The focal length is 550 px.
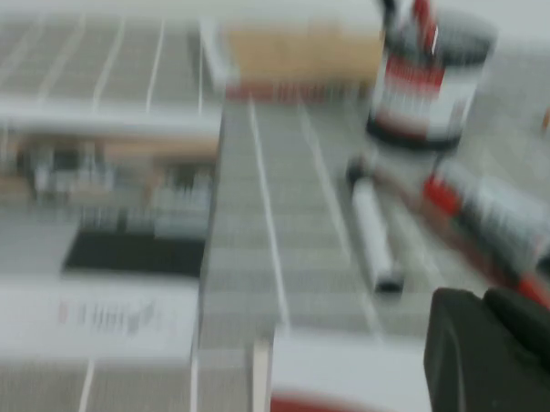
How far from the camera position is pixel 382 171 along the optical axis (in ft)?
1.40

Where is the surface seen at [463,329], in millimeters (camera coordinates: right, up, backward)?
(30, -20, -88)

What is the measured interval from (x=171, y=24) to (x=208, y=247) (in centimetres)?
43.7

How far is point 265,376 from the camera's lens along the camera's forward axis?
25.8 cm

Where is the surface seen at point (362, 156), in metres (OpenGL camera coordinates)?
(0.070, 0.039, -0.443)

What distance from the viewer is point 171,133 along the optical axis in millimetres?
450

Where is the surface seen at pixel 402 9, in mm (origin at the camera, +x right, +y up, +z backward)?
(104, 161, -459)

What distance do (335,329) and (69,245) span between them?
0.532 ft

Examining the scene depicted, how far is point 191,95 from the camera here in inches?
20.30

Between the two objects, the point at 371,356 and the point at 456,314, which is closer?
the point at 456,314

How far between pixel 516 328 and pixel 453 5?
746 millimetres

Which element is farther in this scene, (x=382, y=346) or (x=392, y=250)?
(x=392, y=250)

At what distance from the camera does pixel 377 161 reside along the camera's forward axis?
0.44 m

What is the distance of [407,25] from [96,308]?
325 millimetres

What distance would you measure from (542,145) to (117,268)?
1.214ft

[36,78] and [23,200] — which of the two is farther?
[36,78]

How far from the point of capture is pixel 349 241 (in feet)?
1.15

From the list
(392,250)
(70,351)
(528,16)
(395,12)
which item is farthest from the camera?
(528,16)

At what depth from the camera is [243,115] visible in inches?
19.36

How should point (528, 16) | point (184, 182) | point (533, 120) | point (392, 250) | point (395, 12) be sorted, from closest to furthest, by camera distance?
1. point (392, 250)
2. point (184, 182)
3. point (395, 12)
4. point (533, 120)
5. point (528, 16)

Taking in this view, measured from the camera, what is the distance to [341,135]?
47.3 centimetres

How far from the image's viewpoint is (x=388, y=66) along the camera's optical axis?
1.485 ft

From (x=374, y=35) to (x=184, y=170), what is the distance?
0.32m
